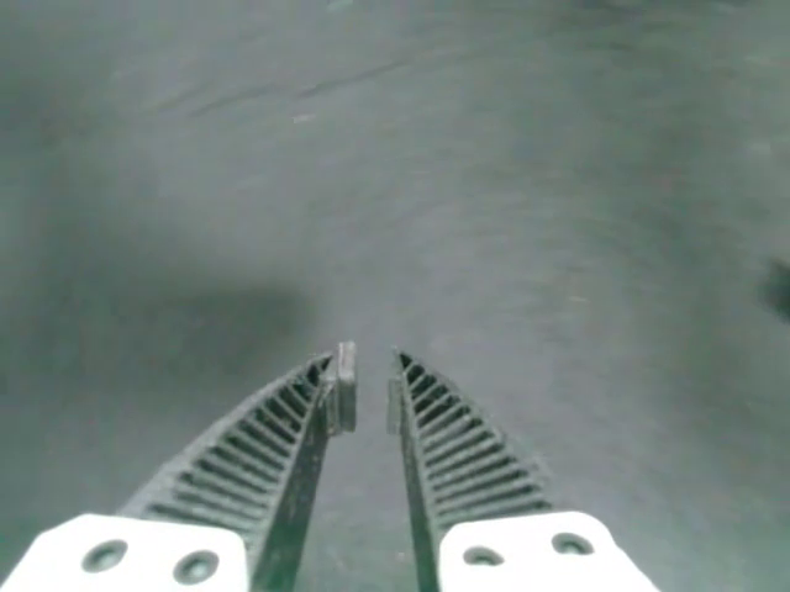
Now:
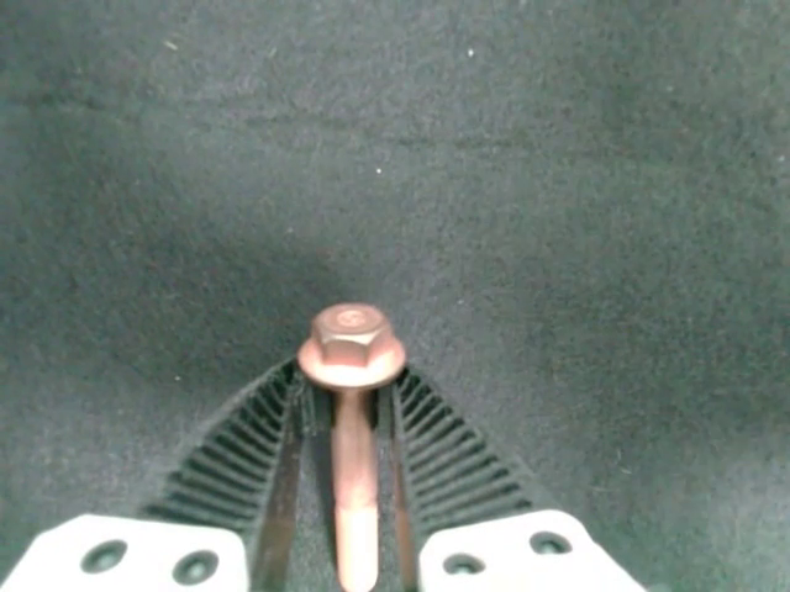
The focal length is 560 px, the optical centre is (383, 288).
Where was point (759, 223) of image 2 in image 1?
[628, 64]
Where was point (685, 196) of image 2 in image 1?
[556, 62]
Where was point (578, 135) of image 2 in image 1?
[452, 42]
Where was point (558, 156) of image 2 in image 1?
[440, 64]
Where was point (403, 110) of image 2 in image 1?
[306, 68]
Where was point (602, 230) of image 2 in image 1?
[495, 112]
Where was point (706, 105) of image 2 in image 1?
out of view
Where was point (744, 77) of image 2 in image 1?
out of view
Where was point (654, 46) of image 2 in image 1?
out of view
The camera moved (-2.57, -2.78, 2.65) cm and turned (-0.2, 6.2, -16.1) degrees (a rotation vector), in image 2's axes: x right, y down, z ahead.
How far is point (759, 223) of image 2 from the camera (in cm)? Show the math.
Match in image 1: (628, 64)
Lens distortion: small
Without the rotation = (628, 64) rotated by (0.2, -6.2, 16.1) degrees = (609, 137)
Disparity in x = 609 - 759 = -150 px
Pixels from centre = 609 - 383 = 226 px
Depth = (focal length * move right - pixels from centre * move ahead) / disparity = (560 * (-2.57) - 226 * 2.65) / (-150) = (-1439.2 - 598.9) / (-150) = -2038.1 / (-150) = 13.6 cm
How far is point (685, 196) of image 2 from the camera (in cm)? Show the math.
Match in image 1: (556, 62)
Lens distortion: small
Without the rotation = (556, 62) rotated by (0.2, -6.2, 16.1) degrees = (546, 114)
Disparity in x = 546 - 685 = -139 px
Pixels from centre = 546 - 383 = 163 px
Depth = (focal length * move right - pixels from centre * move ahead) / disparity = (560 * (-2.57) - 163 * 2.65) / (-139) = (-1439.2 - 431.95) / (-139) = -1871.15 / (-139) = 13.5 cm
